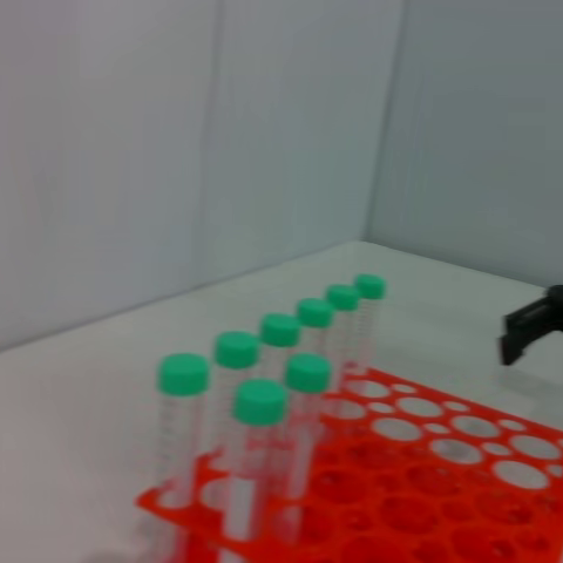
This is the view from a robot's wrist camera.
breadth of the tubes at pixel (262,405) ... 1.9 centimetres
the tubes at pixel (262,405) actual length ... 7.0 centimetres
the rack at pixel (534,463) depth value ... 40.0 centimetres
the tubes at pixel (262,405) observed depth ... 28.3 centimetres
